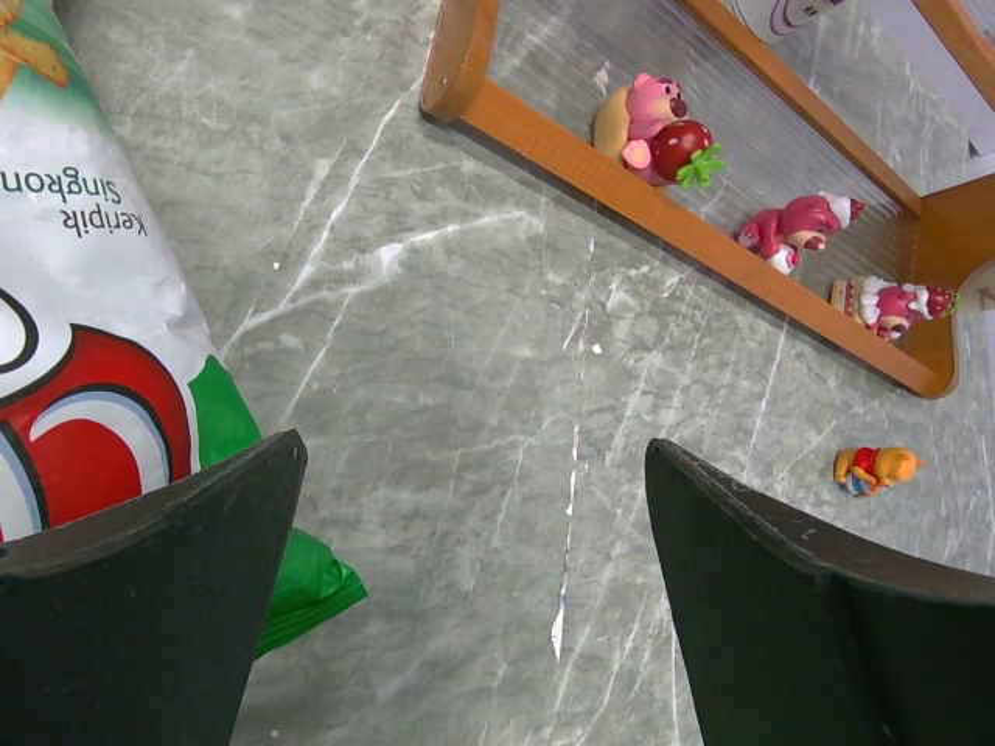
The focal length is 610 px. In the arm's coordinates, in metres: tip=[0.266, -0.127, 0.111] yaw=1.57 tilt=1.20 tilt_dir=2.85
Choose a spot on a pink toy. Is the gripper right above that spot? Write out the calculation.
Pink toy: at (775, 233)
Spot straight below the gripper: (322, 470)
Error right in the picture ≈ 0.269 m
Error up in the picture ≈ 0.163 m
Picture right, in the arm's axes = (cos(yaw), sin(yaw)) = (cos(1.57), sin(1.57)) = (0.001, 1.000)
Picture up, in the arm's axes = (-sin(yaw), cos(yaw)) = (-1.000, 0.001)
Move = error right × picture right + error up × picture up = 0.269 × (0.001, 1.000) + 0.163 × (-1.000, 0.001) = (-0.163, 0.269) m
Goal = tip + move = (0.266, -0.127) + (-0.163, 0.269) = (0.103, 0.142) m
Distance to move = √((-0.163)² + 0.269²) = 0.315 m
Lined up (within 0.02 m)? 0.315 ≥ 0.02, so no
